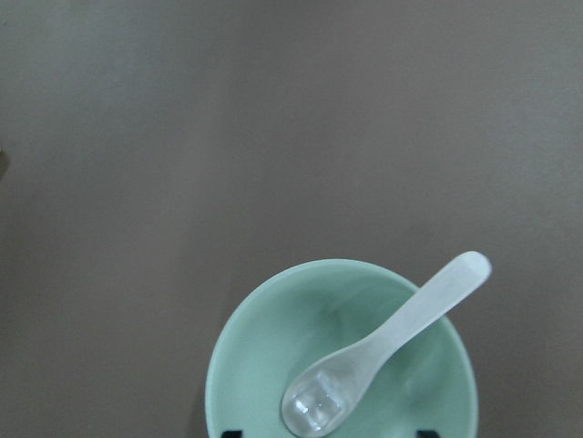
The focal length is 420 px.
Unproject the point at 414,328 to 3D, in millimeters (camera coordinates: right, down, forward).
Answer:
(65, 59, 225)

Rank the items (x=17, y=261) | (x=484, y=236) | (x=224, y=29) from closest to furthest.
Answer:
(x=484, y=236), (x=17, y=261), (x=224, y=29)

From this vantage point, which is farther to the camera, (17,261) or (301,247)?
(17,261)

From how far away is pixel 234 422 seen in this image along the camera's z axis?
23.8 centimetres

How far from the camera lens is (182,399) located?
10.88 inches

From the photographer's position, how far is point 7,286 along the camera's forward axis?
0.327 meters

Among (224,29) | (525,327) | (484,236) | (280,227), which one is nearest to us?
(525,327)

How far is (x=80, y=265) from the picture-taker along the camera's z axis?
12.61 inches

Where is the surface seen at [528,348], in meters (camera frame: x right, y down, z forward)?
(0.140, 0.077, 0.249)

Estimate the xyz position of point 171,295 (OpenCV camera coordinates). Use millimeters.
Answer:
(-86, 55, 300)

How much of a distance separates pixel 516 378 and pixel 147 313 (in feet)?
0.792

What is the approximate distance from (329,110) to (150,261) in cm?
17.5

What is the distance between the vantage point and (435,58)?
31.9cm

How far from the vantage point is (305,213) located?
300 millimetres

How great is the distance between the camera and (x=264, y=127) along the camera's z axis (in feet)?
1.077

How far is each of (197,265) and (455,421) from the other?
18.8cm

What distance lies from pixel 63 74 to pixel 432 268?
36.0cm

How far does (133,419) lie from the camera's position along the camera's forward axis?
0.913 ft

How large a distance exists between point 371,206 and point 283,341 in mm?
108

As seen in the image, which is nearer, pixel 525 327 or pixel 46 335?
pixel 525 327

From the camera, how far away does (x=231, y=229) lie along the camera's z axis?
0.307m

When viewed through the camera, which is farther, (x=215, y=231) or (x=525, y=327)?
(x=215, y=231)

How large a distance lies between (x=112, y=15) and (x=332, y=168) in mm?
267
